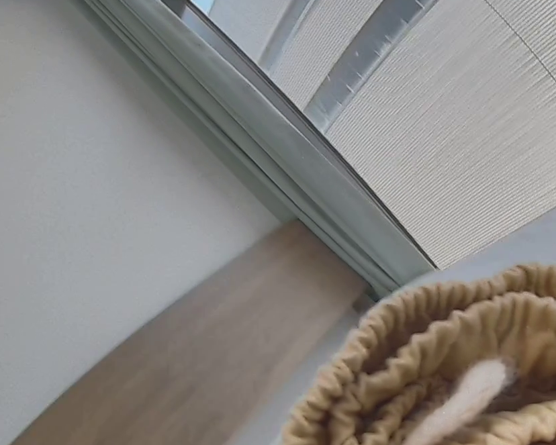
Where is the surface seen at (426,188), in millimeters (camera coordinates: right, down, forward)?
(473, -128, 1083)

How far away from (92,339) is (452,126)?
1192 millimetres

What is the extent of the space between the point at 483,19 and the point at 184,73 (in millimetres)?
1052

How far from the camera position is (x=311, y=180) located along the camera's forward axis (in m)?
1.209

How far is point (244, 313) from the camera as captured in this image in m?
1.072

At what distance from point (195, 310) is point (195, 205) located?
431 millimetres

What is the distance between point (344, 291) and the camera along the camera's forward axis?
1.242m

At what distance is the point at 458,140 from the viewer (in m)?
0.957

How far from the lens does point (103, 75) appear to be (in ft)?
5.046

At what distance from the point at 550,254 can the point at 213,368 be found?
88.5cm

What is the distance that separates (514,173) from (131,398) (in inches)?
47.69

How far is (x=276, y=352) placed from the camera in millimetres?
1025

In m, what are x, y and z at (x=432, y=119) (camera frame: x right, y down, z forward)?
(0.446, -0.331, 1.000)

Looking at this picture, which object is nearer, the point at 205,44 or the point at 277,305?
the point at 277,305

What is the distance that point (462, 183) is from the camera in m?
0.989

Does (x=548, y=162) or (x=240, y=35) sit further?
(x=240, y=35)

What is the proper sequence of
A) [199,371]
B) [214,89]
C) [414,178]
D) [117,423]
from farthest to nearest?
[214,89], [414,178], [199,371], [117,423]

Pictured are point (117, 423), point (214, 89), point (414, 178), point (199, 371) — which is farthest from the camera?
point (214, 89)

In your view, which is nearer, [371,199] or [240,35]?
[371,199]

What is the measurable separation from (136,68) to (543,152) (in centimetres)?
166.1

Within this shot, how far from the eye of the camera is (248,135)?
131.0 cm

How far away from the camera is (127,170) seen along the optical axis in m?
1.305

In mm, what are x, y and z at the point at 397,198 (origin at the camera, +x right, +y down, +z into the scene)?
(404, -95, 1177)
